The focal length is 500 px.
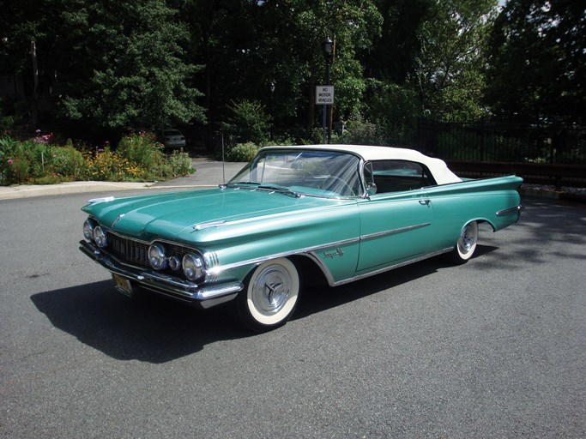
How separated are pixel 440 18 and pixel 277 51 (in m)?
15.4

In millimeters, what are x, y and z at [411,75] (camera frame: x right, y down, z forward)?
(9967, -12098, 42375)

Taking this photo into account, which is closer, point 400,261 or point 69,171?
point 400,261

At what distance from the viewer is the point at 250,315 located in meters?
3.85

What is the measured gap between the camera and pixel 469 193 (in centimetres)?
601

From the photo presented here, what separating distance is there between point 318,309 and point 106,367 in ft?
6.29

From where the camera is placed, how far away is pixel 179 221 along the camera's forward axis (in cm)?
377

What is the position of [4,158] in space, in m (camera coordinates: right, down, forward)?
(-7.56, -1.61, 13.20)

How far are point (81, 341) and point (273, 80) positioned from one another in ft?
105

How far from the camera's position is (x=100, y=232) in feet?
14.2

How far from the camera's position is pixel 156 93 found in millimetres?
25766

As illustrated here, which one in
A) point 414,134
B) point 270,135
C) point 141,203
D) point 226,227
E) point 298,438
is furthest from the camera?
point 270,135

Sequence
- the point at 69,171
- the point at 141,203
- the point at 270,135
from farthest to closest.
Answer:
the point at 270,135, the point at 69,171, the point at 141,203

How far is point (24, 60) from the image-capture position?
1296 inches

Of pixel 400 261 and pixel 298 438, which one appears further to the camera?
pixel 400 261

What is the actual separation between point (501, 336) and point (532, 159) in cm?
1345

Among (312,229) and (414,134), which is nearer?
(312,229)

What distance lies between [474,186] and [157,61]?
77.9ft

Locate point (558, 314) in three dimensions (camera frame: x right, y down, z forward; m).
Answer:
(2.40, 0.85, 4.54)

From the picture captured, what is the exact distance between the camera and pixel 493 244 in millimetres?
7375

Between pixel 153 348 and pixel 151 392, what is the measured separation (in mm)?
638

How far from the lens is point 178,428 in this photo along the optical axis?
2.71m

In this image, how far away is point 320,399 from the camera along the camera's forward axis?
3.04m
